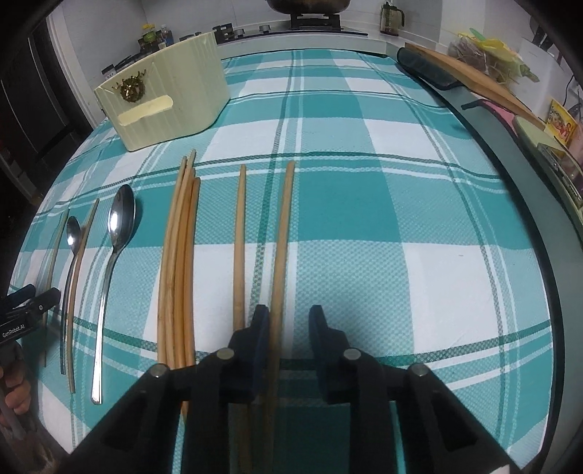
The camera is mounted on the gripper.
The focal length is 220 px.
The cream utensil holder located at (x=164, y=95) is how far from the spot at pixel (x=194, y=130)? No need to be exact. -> 7 cm
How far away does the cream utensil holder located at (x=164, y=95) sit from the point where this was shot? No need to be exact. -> 18 cm
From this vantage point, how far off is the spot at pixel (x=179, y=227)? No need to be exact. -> 16 cm
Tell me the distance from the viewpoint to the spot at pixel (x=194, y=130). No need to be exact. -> 24 cm
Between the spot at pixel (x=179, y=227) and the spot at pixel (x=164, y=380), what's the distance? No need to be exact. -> 13 cm
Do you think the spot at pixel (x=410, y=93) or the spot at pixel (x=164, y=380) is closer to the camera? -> the spot at pixel (x=164, y=380)
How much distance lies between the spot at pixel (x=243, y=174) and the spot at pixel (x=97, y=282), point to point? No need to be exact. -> 17 cm
